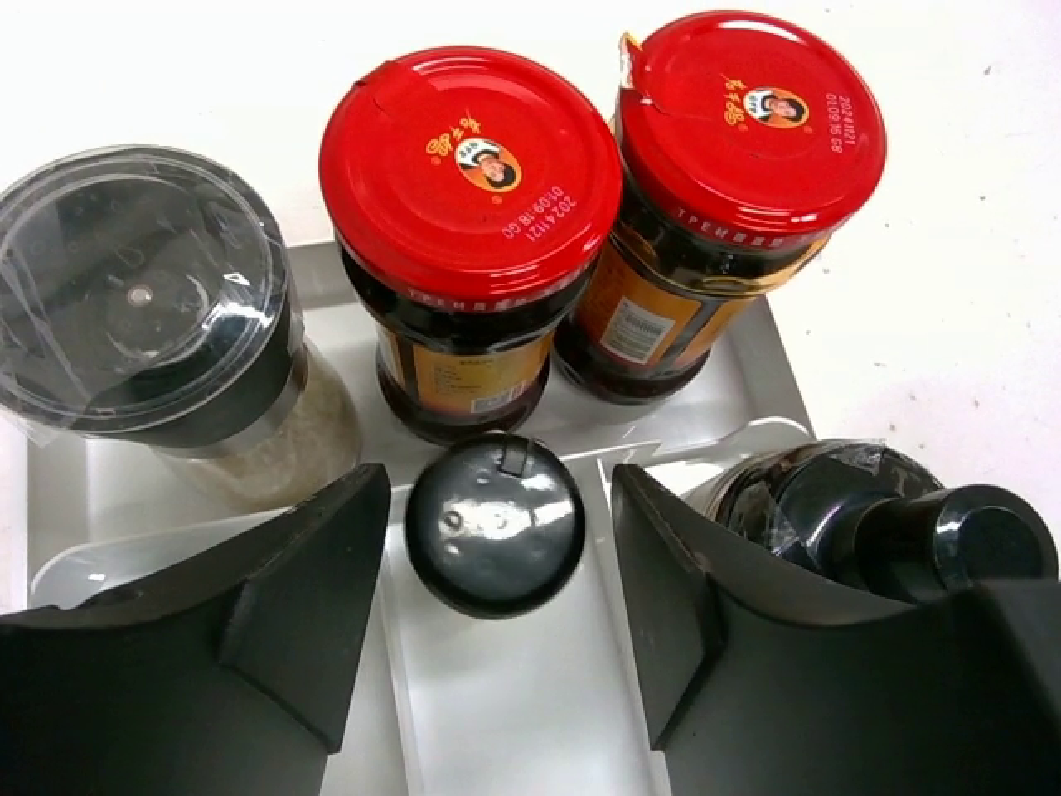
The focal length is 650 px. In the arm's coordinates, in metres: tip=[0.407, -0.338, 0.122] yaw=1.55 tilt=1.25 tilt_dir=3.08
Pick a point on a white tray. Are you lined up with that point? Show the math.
White tray: pixel (498, 713)
Going straight down, the gripper lands at: (497, 479)
Offset right in the picture ≈ 0.011 m
Offset up in the picture ≈ -0.058 m
Picture right, in the arm's axes = (cos(yaw), sin(yaw)) = (cos(1.55), sin(1.55)) = (0.021, 1.000)
Picture up, in the arm's axes = (-sin(yaw), cos(yaw)) = (-1.000, 0.021)
Move = offset right * picture right + offset up * picture up = 0.011 * (0.021, 1.000) + (-0.058) * (-1.000, 0.021) = (0.058, 0.010) m
New position = tip + move = (0.407, -0.338) + (0.058, 0.010) = (0.465, -0.328) m
Distance to move = sqrt(0.058^2 + 0.010^2) = 0.059 m
Lined up (within 0.02 m)? 0.059 >= 0.02, so no
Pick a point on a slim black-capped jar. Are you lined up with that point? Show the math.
Slim black-capped jar: pixel (494, 528)
Going straight down, the gripper lands at: (497, 479)
Offset right in the picture ≈ -0.002 m
Offset up in the picture ≈ -0.012 m
Picture right, in the arm's axes = (cos(yaw), sin(yaw)) = (cos(1.55), sin(1.55)) = (0.021, 1.000)
Picture up, in the arm's axes = (-sin(yaw), cos(yaw)) = (-1.000, 0.021)
Move = offset right * picture right + offset up * picture up = -0.002 * (0.021, 1.000) + (-0.012) * (-1.000, 0.021) = (0.012, -0.002) m
New position = tip + move = (0.407, -0.338) + (0.012, -0.002) = (0.419, -0.340) m
Distance to move = sqrt(0.012^2 + (-0.002)^2) = 0.012 m
Lined up (within 0.02 m)? 0.012 < 0.02, so yes
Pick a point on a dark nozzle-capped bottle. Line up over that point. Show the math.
Dark nozzle-capped bottle: pixel (879, 514)
Going straight down, the gripper lands at: (497, 479)
Offset right in the picture ≈ 0.074 m
Offset up in the picture ≈ -0.011 m
Picture right, in the arm's axes = (cos(yaw), sin(yaw)) = (cos(1.55), sin(1.55)) = (0.021, 1.000)
Picture up, in the arm's axes = (-sin(yaw), cos(yaw)) = (-1.000, 0.021)
Move = offset right * picture right + offset up * picture up = 0.074 * (0.021, 1.000) + (-0.011) * (-1.000, 0.021) = (0.013, 0.074) m
New position = tip + move = (0.407, -0.338) + (0.013, 0.074) = (0.420, -0.264) m
Distance to move = sqrt(0.013^2 + 0.074^2) = 0.075 m
Lined up before the move (within 0.02 m)? 0.075 >= 0.02, so no
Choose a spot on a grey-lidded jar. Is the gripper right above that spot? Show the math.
Grey-lidded jar: pixel (141, 307)
Going straight down, the gripper lands at: (497, 479)
Offset right in the picture ≈ -0.073 m
Offset up in the picture ≈ 0.023 m
Picture right, in the arm's axes = (cos(yaw), sin(yaw)) = (cos(1.55), sin(1.55)) = (0.021, 1.000)
Picture up, in the arm's axes = (-sin(yaw), cos(yaw)) = (-1.000, 0.021)
Move = offset right * picture right + offset up * picture up = -0.073 * (0.021, 1.000) + 0.023 * (-1.000, 0.021) = (-0.025, -0.073) m
New position = tip + move = (0.407, -0.338) + (-0.025, -0.073) = (0.382, -0.411) m
Distance to move = sqrt((-0.025)^2 + (-0.073)^2) = 0.077 m
Lined up (within 0.02 m)? 0.077 >= 0.02, so no
